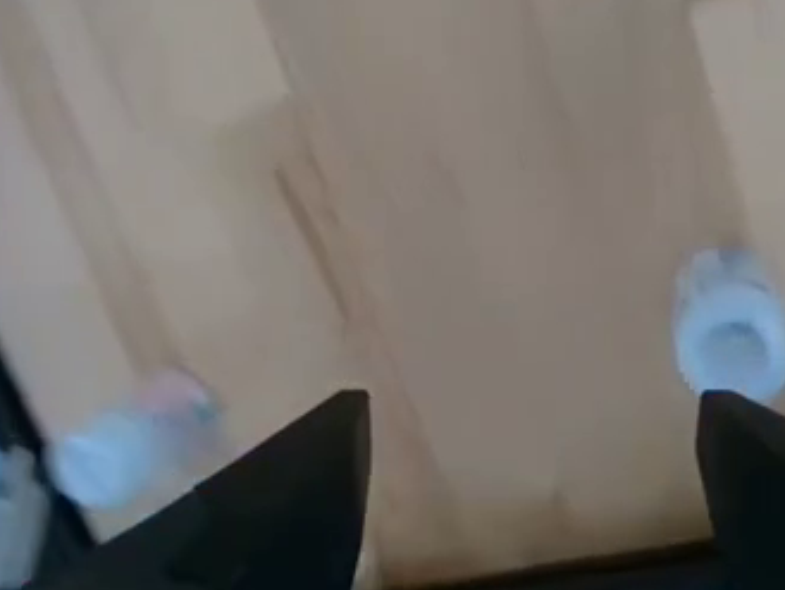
1. How far off is the white cap at (731, 318) from whoever took this picture (inches)?
8.3
2. Side offset from my fingertips to the white cap at (731, 318) (inches)? Positive means right.
2.3
